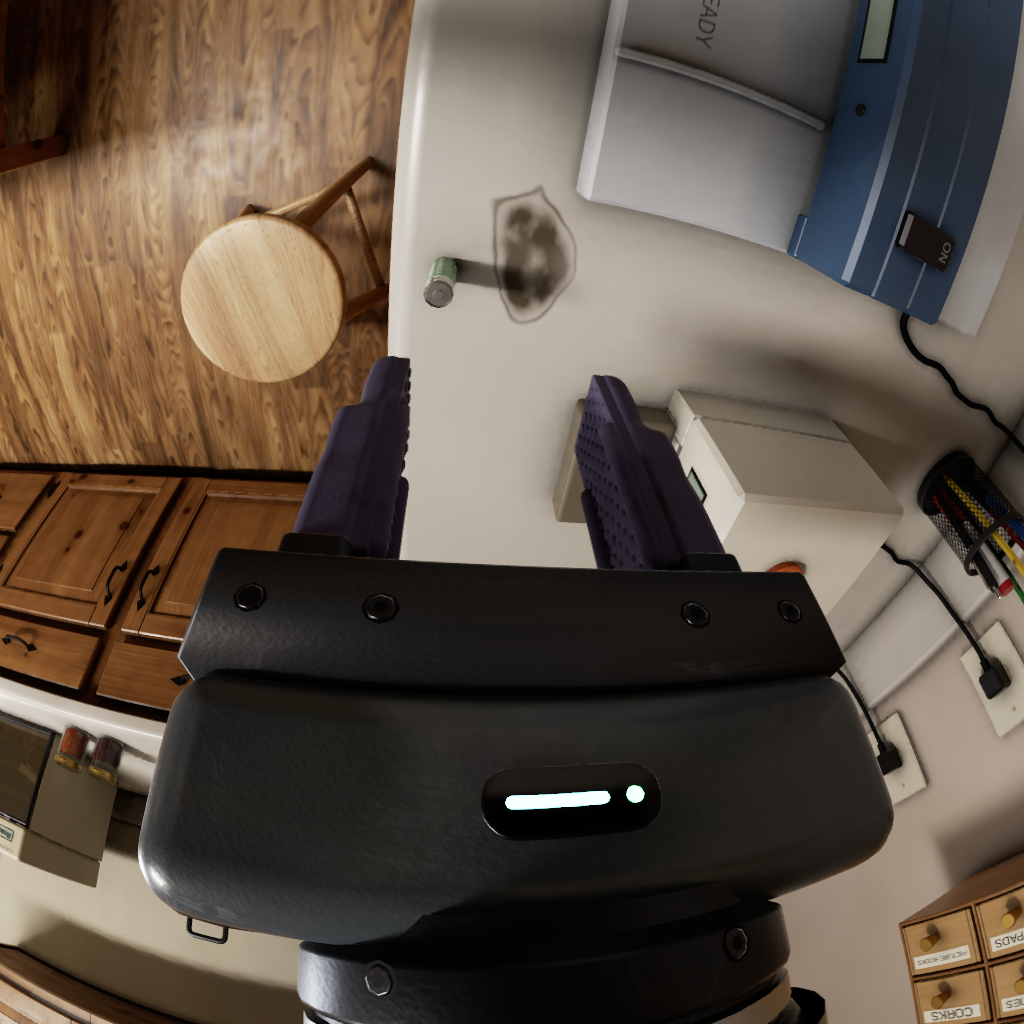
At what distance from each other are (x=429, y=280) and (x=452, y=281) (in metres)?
0.011

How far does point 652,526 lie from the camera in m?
0.096

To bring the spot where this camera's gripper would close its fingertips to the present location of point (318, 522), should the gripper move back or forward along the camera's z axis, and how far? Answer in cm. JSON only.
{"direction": "back", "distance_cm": 6.6}

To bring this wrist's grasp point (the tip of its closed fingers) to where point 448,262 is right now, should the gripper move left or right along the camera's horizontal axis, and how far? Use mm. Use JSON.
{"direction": "left", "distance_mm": 29}

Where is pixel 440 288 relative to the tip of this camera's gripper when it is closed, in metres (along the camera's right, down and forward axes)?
(-0.028, -0.070, 0.064)

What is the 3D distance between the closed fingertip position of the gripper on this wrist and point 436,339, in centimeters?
15.3

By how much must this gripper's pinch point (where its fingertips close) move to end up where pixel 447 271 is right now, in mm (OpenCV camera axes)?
(-27, -85, 75)

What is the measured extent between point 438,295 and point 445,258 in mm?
46

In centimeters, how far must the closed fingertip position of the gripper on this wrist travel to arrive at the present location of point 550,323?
15.3

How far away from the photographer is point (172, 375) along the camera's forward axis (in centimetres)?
117.6

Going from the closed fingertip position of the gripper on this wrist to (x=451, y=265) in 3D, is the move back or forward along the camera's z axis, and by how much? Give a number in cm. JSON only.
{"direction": "forward", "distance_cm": 8.8}

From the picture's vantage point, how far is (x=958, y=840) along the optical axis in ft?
1.108

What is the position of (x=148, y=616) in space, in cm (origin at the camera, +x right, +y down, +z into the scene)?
(-82.7, 23.8, 92.0)

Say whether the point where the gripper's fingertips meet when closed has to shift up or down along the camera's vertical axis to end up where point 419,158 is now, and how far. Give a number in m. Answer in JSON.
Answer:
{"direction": "up", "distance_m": 0.147}

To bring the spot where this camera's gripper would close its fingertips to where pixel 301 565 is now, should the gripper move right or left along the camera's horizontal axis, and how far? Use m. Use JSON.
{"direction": "left", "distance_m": 0.024}

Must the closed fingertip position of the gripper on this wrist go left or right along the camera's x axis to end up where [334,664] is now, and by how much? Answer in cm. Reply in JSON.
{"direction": "left", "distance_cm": 1.6}

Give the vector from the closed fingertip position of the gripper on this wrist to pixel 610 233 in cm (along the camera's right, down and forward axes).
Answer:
(5.8, -12.0, 9.3)

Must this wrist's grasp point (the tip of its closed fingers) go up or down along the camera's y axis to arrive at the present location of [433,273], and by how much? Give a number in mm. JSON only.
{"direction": "up", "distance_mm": 83}

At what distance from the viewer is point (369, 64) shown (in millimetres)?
731
